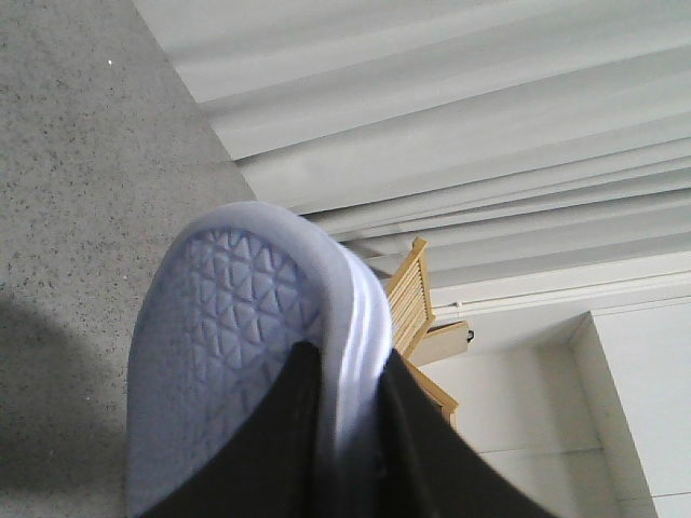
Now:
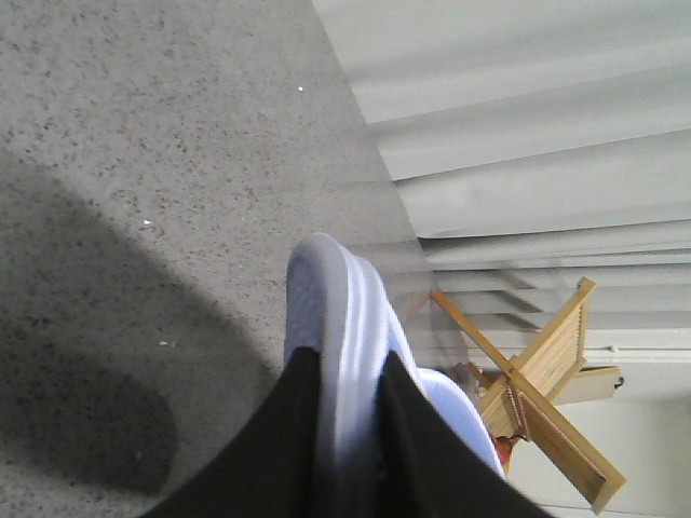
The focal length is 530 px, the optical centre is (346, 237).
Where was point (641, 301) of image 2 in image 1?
[471, 257]
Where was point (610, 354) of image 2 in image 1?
[456, 309]
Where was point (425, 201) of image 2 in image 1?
[268, 178]
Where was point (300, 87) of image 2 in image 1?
[110, 61]
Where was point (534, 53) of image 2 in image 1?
[336, 33]
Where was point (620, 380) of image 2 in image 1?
[470, 333]
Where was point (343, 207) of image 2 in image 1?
[172, 179]
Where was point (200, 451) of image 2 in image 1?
[12, 388]
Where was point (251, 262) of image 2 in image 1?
[59, 221]
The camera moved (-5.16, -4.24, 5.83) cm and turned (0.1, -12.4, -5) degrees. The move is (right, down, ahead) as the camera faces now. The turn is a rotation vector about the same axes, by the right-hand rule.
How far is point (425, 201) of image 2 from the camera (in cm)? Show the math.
Match in image 1: (268, 178)
Lens distortion: small
With the camera's turn undone = (268, 178) rotated by (-0.1, 12.4, 5) degrees = (389, 178)
Shift in x = 389 - 425 = -36 px
Pixels from centre = 389 - 346 = 43 px
Depth = (focal length * move right - pixels from centre * move ahead) / shift = (530 * (-5.16) - 43 * 5.83) / (-36) = (-2734.8 - 250.69) / (-36) = -2985.49 / (-36) = 82.9 cm
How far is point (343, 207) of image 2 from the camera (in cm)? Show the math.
Match in image 1: (172, 179)
Lens distortion: small
With the camera's turn undone = (172, 179) rotated by (-0.1, 12.4, 5) degrees = (298, 173)
Shift in x = 298 - 343 = -45 px
Pixels from centre = 298 - 346 = -48 px
Depth = (focal length * move right - pixels from centre * move ahead) / shift = (530 * (-5.16) - (-48) * 5.83) / (-45) = (-2734.8 - (-279.84)) / (-45) = -2454.96 / (-45) = 54.6 cm
